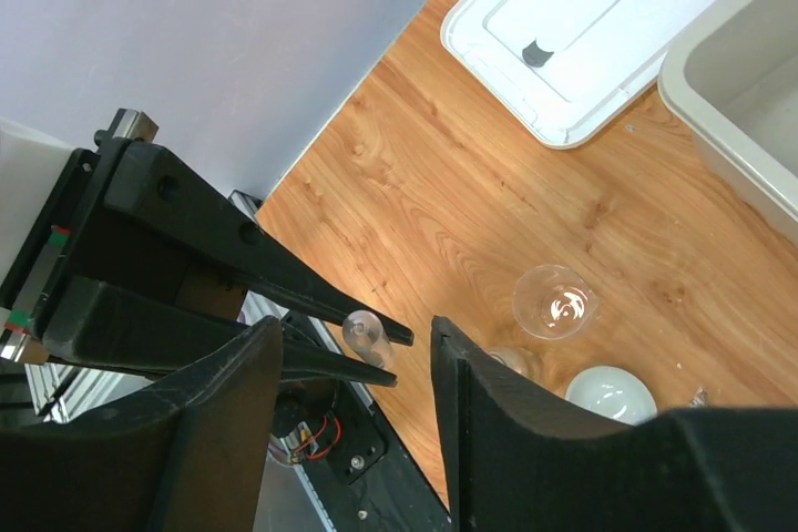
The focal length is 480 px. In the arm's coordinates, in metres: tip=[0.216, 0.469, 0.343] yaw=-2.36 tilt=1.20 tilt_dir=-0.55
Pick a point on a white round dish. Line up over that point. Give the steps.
White round dish: at (609, 392)
Where the gripper would land: (560, 368)
Gap right in the picture ~ 0.038 m
Gap up in the picture ~ -0.021 m
Picture right, in the arm's axes = (cos(yaw), sin(yaw)) = (cos(-2.36), sin(-2.36)) = (-0.710, -0.704)
Picture up, in the arm's axes = (-sin(yaw), cos(yaw)) = (0.704, -0.710)
Move = gap right * picture right + gap up * picture up = 0.038 * (-0.710, -0.704) + (-0.021) * (0.704, -0.710) = (-0.042, -0.012) m
Goal = tip + move = (0.216, 0.469) + (-0.042, -0.012) = (0.174, 0.457) m
Distance to move = sqrt((-0.042)**2 + (-0.012)**2) = 0.044 m
Lined up before the move (within 0.02 m)? 0.044 >= 0.02, so no
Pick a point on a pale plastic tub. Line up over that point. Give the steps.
Pale plastic tub: at (756, 65)
Where the gripper would land: (560, 368)
Gap right in the picture ~ 0.160 m
Gap up in the picture ~ 0.191 m
Picture right, in the arm's axes = (cos(yaw), sin(yaw)) = (cos(-2.36), sin(-2.36)) = (-0.710, -0.704)
Picture up, in the arm's axes = (-sin(yaw), cos(yaw)) = (0.704, -0.710)
Move = gap right * picture right + gap up * picture up = 0.160 * (-0.710, -0.704) + 0.191 * (0.704, -0.710) = (0.021, -0.248) m
Goal = tip + move = (0.216, 0.469) + (0.021, -0.248) = (0.237, 0.221) m
Distance to move = sqrt(0.021**2 + (-0.248)**2) = 0.249 m
Lined up before the move (within 0.02 m)? 0.249 >= 0.02, so no
